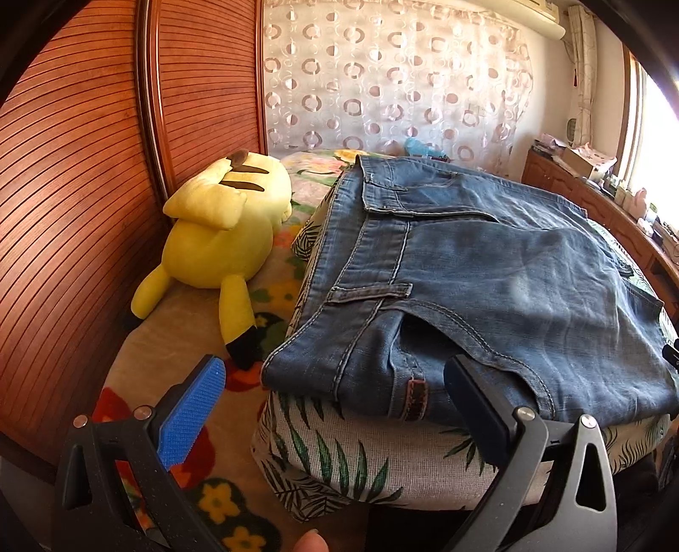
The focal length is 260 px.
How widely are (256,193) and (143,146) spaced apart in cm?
31.2

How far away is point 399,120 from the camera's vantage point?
1618 millimetres

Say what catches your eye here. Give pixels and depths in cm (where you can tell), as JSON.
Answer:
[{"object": "slatted wooden wall", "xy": [85, 178]}, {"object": "yellow plush toy", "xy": [221, 238], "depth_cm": 39.3}, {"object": "leaf-print cushion", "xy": [374, 459], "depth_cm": 10.3}, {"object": "floral blanket", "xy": [221, 480], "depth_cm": 25.5}]

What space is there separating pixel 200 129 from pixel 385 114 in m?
1.513

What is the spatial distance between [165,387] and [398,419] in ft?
1.236

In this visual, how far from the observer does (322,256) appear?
0.210 metres

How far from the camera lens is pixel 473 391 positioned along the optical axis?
76 mm

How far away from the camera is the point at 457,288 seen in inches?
5.98

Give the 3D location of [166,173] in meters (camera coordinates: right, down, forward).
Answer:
(-0.395, -0.266, 0.491)

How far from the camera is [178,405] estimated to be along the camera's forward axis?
68 millimetres

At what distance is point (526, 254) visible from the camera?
0.567ft

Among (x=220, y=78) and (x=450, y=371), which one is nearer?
(x=450, y=371)

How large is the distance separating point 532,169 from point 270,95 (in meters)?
2.146

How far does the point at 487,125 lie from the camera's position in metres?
1.466

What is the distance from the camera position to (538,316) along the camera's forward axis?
0.130 meters

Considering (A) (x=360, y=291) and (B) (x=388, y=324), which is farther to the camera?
(A) (x=360, y=291)

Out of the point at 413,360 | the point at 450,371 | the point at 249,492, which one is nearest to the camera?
the point at 450,371

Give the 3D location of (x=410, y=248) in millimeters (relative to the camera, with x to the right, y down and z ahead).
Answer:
(59, -29, 193)
